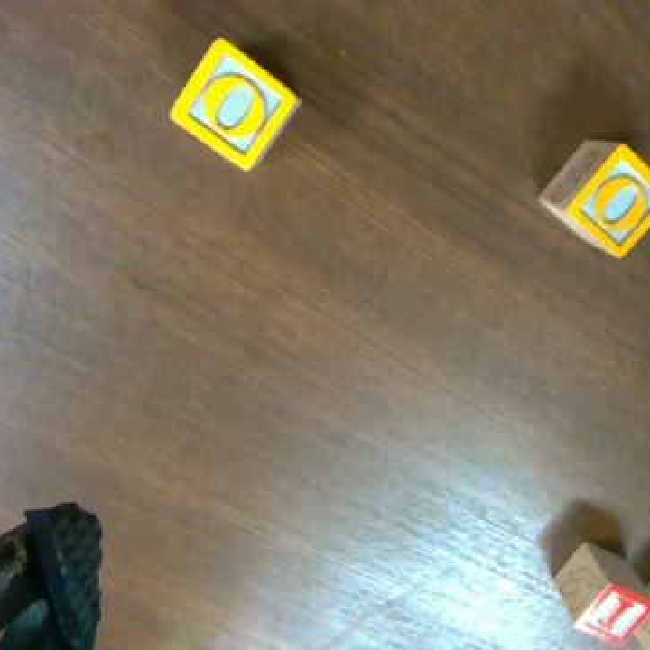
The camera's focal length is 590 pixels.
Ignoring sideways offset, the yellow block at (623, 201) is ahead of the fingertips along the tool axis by 14 cm.
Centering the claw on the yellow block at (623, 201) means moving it 9 cm to the right and 2 cm up.
